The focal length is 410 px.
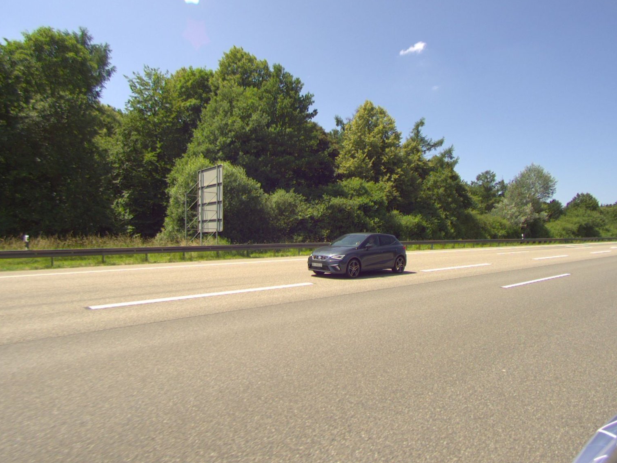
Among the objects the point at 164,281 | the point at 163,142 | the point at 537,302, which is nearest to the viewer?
the point at 537,302

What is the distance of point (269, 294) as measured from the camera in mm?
9568

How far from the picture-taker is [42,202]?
1085 inches

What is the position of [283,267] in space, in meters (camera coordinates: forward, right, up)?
(16.17, -1.03, -1.40)

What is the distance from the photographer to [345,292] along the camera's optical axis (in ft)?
32.7

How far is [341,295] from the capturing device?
949 centimetres

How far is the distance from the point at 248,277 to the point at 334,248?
3.08 meters

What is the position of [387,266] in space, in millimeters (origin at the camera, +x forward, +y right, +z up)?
(14348, 2737, -1170)

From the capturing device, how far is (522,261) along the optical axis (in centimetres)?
2106

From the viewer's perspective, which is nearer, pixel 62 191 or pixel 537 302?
pixel 537 302

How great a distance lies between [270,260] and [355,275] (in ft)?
24.1

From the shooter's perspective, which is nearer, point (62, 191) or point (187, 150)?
point (62, 191)

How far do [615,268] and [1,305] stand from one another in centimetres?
2110

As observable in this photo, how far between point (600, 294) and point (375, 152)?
38245mm

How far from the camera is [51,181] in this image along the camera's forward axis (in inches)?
1160

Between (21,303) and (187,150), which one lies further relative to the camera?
(187,150)

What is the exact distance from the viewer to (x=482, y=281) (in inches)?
489

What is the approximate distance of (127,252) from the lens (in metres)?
18.2

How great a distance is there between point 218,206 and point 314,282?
12.9m

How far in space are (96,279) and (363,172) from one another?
121ft

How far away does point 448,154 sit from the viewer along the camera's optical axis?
6593cm

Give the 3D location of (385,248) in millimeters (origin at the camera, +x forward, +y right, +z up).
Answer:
(14305, 2658, -576)

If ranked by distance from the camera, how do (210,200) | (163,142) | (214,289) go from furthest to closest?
1. (163,142)
2. (210,200)
3. (214,289)
